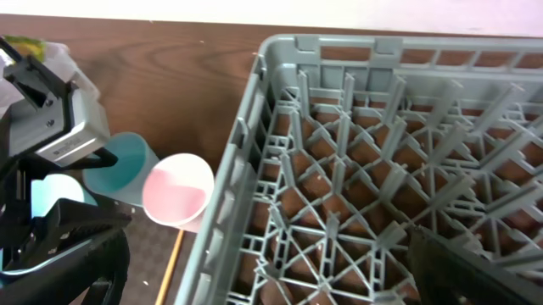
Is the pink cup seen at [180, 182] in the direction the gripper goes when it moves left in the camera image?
yes
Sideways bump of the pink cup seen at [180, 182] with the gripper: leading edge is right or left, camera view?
left
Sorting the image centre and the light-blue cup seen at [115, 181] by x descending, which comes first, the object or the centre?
the centre
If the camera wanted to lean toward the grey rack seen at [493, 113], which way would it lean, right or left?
right
